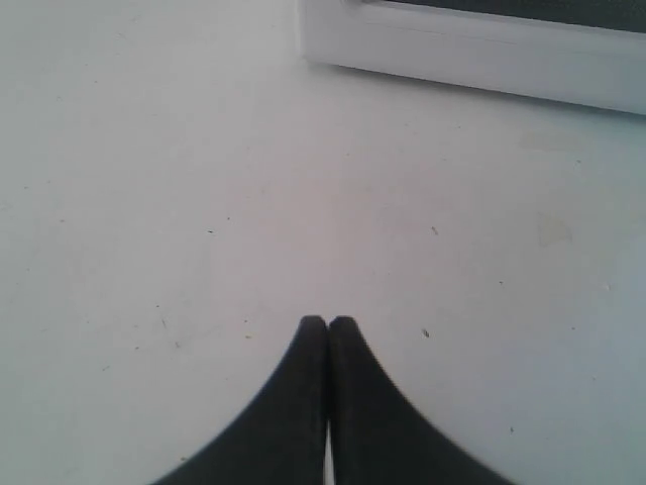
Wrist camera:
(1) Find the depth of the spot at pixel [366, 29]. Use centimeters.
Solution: about 40.2 centimeters
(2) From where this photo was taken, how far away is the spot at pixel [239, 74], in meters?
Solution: about 0.470 meters
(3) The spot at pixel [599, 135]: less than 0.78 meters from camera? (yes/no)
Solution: yes
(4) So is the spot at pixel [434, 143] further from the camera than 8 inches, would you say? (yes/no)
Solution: yes
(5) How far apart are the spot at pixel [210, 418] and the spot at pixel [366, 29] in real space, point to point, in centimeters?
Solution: about 31.2 centimeters
